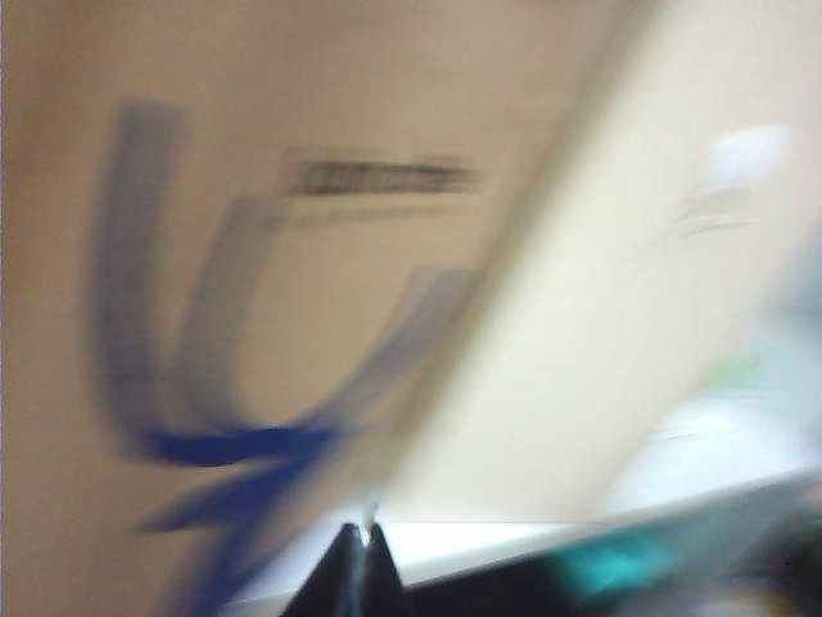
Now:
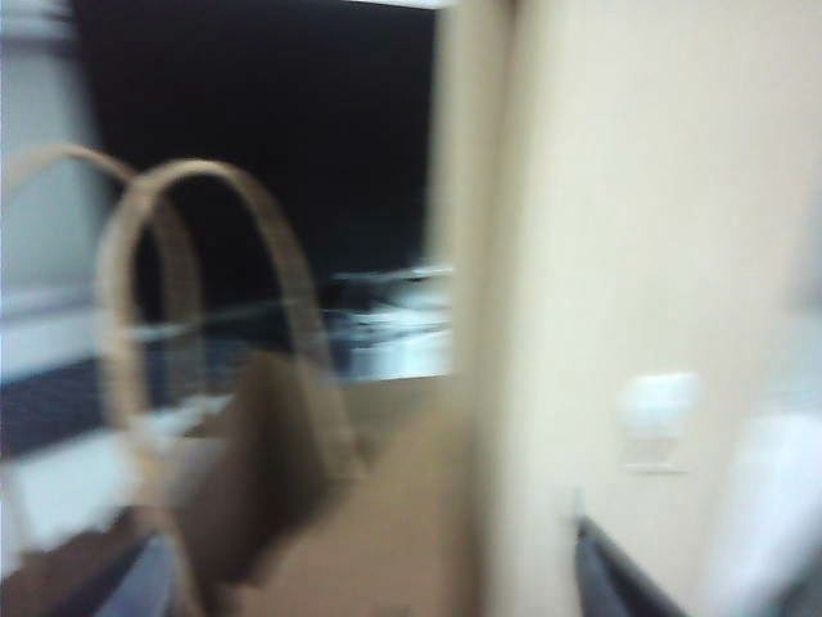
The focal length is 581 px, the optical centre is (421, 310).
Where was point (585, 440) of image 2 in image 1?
[650, 153]
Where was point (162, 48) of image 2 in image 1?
out of view
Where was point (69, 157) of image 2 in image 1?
out of view
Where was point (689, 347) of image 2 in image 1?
[757, 128]
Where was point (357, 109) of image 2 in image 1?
out of view
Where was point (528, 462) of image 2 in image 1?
[602, 135]
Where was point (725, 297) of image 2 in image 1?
[800, 101]
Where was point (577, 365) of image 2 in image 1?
[682, 62]
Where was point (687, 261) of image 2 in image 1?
[794, 35]
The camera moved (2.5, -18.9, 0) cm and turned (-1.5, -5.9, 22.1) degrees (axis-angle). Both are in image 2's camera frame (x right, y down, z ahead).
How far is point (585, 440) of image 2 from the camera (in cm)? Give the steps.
Same point in image 1: (650, 153)
Lens distortion: small
Without the rotation = (650, 153) rotated by (1.5, 5.9, -22.1) degrees = (639, 40)
Disparity in y = 40 - 440 = -400 px
Pixels from centre = 40 - 310 = -270 px
Depth = (focal length * move down - pixels from centre * move ahead) / disparity = (581 * (-18.9) - (-270) * 0) / (-400) = (-10980.9 - 0) / (-400) = -10980.9 / (-400) = 27.5 cm
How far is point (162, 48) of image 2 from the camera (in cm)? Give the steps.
Same point in image 1: out of view, so can't triangulate
Depth ~ 53.2 cm
